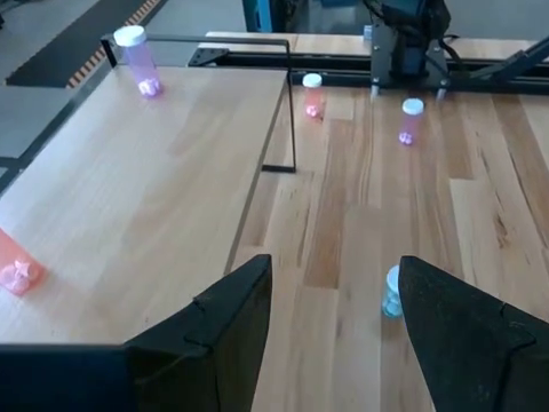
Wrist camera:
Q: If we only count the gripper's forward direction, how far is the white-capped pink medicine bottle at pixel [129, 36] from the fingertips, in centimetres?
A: 26.6 centimetres.
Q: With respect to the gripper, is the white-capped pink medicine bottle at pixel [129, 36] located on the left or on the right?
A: Left.
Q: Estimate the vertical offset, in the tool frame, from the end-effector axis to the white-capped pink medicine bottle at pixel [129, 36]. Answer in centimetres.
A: Up by 8.9 centimetres.
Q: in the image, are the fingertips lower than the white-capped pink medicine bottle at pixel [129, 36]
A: Yes.
